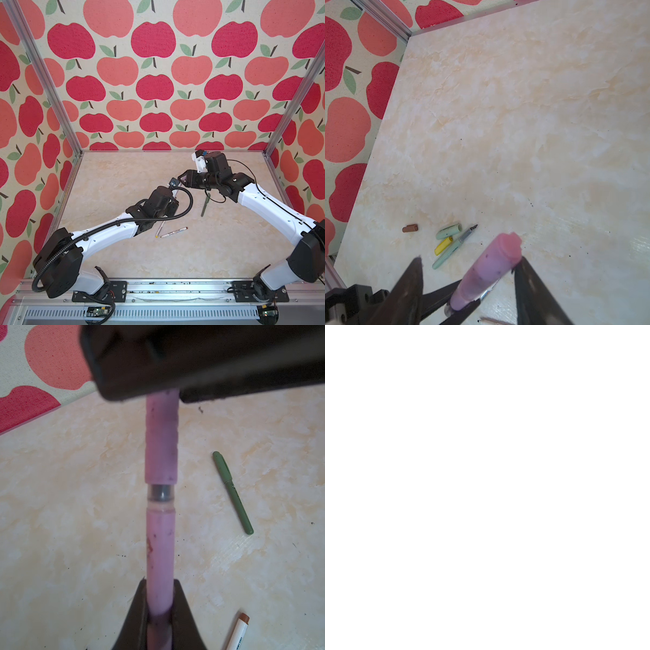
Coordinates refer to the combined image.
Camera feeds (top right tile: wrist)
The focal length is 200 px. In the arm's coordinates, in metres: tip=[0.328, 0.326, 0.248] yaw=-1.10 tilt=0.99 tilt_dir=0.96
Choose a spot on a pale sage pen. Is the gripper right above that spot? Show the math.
Pale sage pen: pixel (447, 255)
Where the gripper would land: (566, 244)
Offset right in the picture ≈ -0.202 m
Offset up in the picture ≈ -0.020 m
Picture right, in the arm's axes = (cos(yaw), sin(yaw)) = (cos(-1.10), sin(-1.10)) = (0.454, -0.891)
Picture up, in the arm's axes = (-sin(yaw), cos(yaw)) = (0.891, 0.454)
Move = offset right × picture right + offset up × picture up = -0.202 × (0.454, -0.891) + (-0.020) × (0.891, 0.454) = (-0.110, 0.171) m
Goal = tip + move = (0.328, 0.326) + (-0.110, 0.171) = (0.218, 0.497) m
Distance to move = √((-0.110)² + 0.171²) = 0.203 m
Lined up (within 0.02 m)? 0.203 ≥ 0.02, so no
